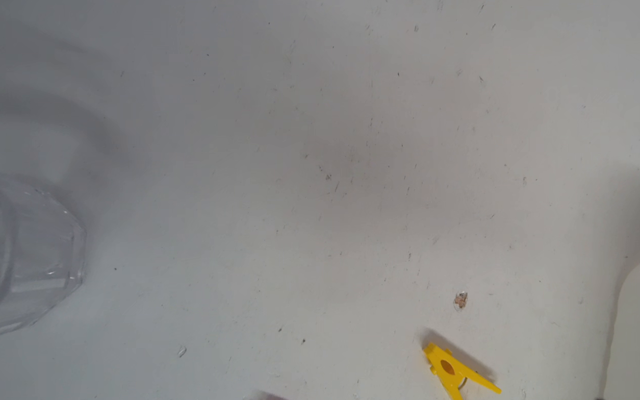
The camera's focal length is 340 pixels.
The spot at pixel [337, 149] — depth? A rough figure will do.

That's 9 in.

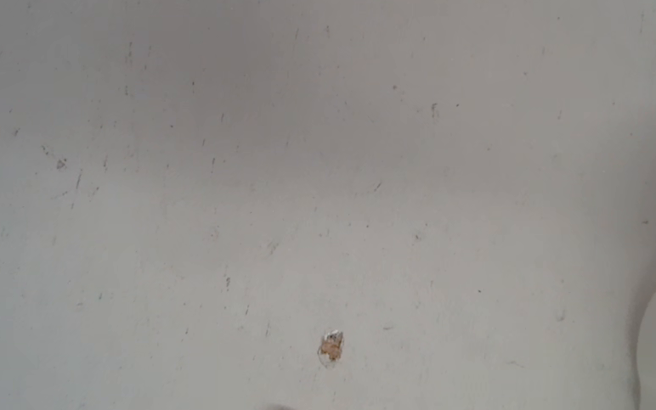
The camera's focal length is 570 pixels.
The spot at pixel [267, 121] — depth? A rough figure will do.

That's 9 in.

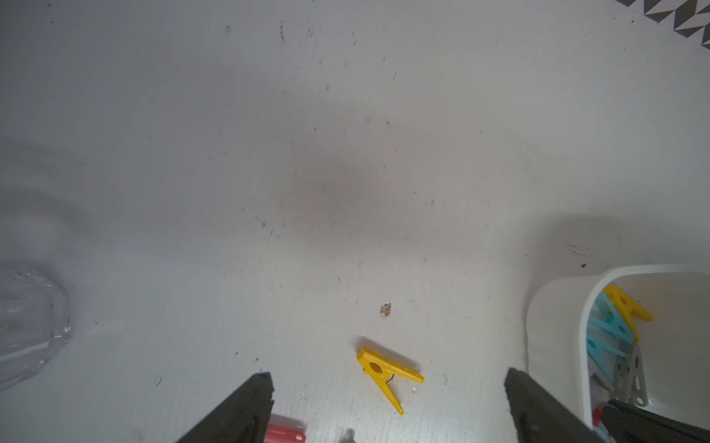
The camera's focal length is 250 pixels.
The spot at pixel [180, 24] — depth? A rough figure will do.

That's 8 in.

